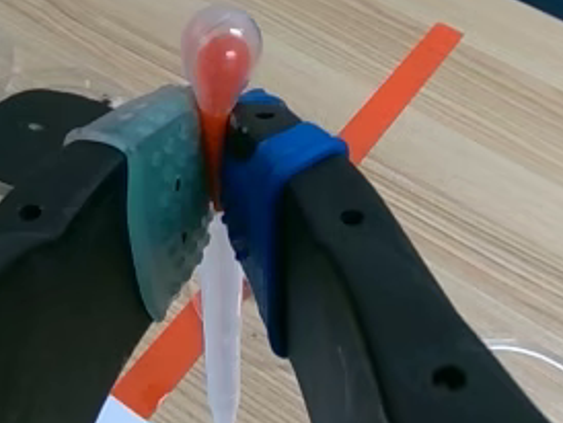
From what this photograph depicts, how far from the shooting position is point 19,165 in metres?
0.404

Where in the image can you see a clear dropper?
(220, 313)

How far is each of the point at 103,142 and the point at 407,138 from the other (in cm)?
36.9

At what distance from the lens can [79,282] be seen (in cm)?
9.1

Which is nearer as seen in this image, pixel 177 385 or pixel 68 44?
pixel 177 385

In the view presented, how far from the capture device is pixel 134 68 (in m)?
0.461

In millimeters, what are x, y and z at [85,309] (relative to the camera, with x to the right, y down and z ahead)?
(-22, 11, 93)

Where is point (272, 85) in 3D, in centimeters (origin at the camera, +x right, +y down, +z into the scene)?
(-0.5, -7.5, 46.9)

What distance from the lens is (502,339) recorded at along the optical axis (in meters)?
0.383

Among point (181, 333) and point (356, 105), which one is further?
point (356, 105)

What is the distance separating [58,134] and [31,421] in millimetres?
355

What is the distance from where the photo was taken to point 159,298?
0.373ft

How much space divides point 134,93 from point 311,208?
37.5 centimetres

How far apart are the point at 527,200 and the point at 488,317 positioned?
0.269ft

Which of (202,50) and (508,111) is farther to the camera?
(508,111)

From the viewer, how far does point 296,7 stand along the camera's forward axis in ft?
1.695

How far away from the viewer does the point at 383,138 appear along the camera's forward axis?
45.4 cm

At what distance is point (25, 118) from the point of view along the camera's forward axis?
426mm
